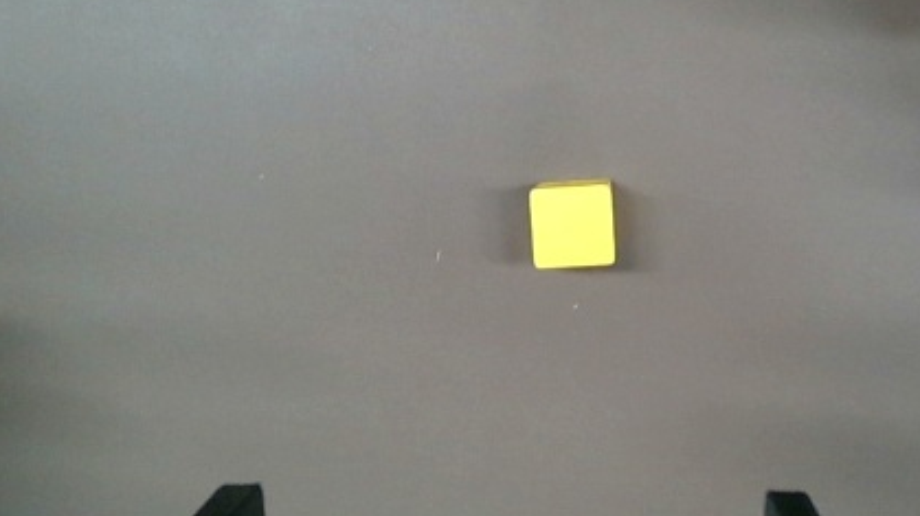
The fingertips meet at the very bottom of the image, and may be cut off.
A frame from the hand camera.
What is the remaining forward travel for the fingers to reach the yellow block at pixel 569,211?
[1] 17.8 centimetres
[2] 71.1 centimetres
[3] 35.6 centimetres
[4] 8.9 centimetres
3

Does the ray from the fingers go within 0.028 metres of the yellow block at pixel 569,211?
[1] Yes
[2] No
1

